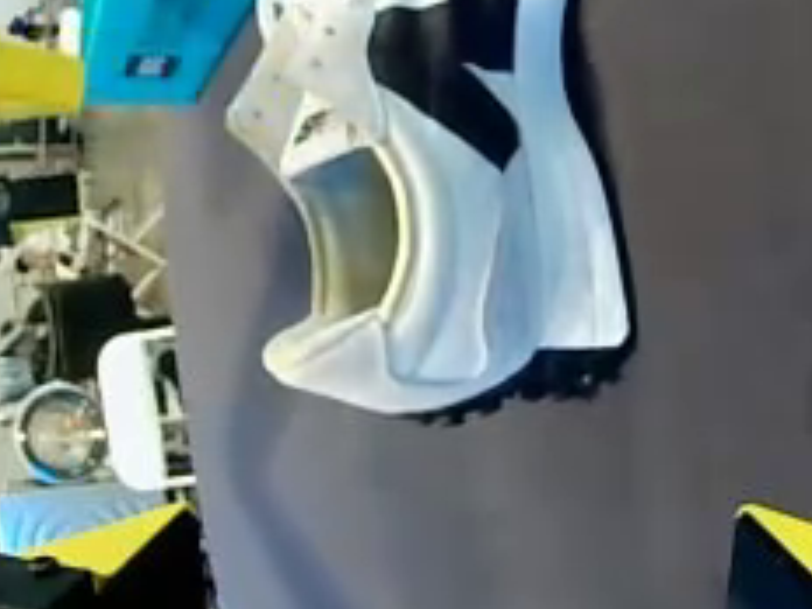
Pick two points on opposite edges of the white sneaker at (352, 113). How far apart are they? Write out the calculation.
Real size ~ 13.5 cm
Opposite edges: (233, 131), (566, 82)
Size in pixels = sqrt((566 - 233)**2 + (131 - 82)**2) = 337 px
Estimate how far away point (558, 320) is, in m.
0.27
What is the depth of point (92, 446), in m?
2.99
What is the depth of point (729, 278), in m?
0.23
